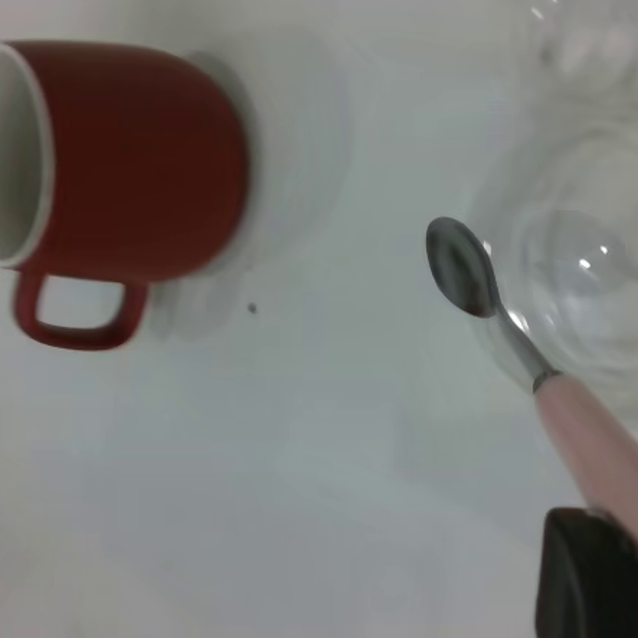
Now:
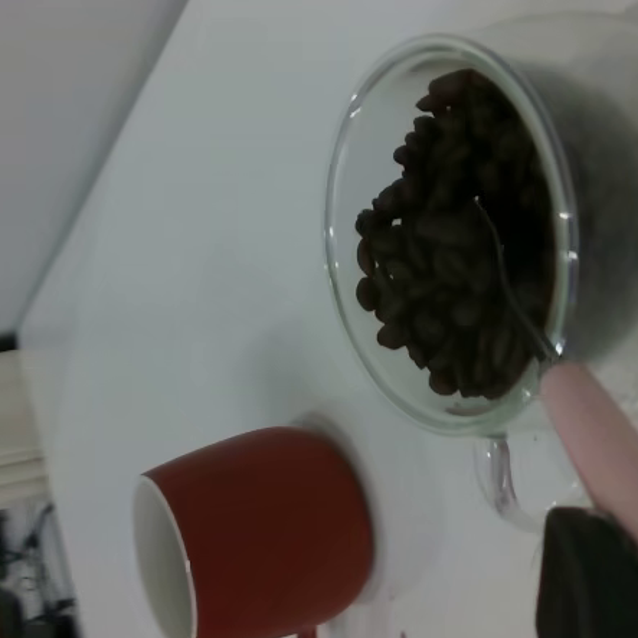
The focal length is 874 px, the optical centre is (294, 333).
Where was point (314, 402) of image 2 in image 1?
[207, 43]
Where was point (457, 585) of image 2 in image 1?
[341, 247]
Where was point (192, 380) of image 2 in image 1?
[28, 19]
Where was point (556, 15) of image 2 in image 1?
out of view
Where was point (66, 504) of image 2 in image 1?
out of view
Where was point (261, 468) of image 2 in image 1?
[149, 79]
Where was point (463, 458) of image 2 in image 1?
[396, 104]
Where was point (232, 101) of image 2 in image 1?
out of view
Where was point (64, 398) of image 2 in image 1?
out of view
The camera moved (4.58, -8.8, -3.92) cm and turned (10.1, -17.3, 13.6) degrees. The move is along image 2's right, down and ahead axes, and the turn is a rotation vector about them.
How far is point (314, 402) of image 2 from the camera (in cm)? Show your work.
In image 1: (207, 43)
Lens distortion: small
Corrected for the turn = (207, 43) rotated by (-10.1, 17.3, -13.6) degrees = (424, 201)
Shift in y = 201 - 402 = -201 px
Pixels from centre = 201 - 333 = -132 px
Depth = (focal length * move down - pixels from centre * move ahead) / shift = (874 * (-8.8) - (-132) * (-3.92)) / (-201) = (-7691.2 - 517.44) / (-201) = -8208.64 / (-201) = 40.8 cm
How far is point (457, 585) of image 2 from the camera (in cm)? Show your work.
In image 1: (341, 247)
Lens distortion: small
Corrected for the turn = (341, 247) rotated by (-10.1, 17.3, -13.6) degrees = (611, 359)
Shift in y = 359 - 585 = -226 px
Pixels from centre = 359 - 333 = 26 px
Depth = (focal length * move down - pixels from centre * move ahead) / shift = (874 * (-8.8) - 26 * (-3.92)) / (-226) = (-7691.2 - (-101.92)) / (-226) = -7589.28 / (-226) = 33.6 cm
